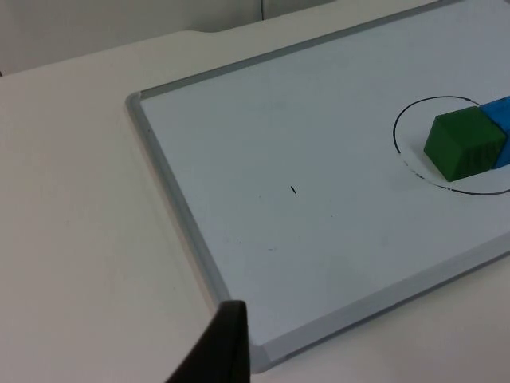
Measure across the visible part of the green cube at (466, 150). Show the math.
Actual span ≈ 6.7 cm
Edges: (455, 111), (474, 174)
Apparent span = √((474 - 455)² + (174 - 111)²) = 66 px
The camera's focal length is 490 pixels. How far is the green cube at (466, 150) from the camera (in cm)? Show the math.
Distance from the camera = focal length × actual span / apparent span = 490 × 6.7 / 66 = 49.7 cm
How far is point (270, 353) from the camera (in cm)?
39.6
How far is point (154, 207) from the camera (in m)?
0.51
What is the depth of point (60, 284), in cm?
44.9
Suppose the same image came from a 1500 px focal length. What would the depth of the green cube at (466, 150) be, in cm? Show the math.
Distance from the camera = focal length × actual span / apparent span = 1500 × 6.7 / 66 = 152.3 cm
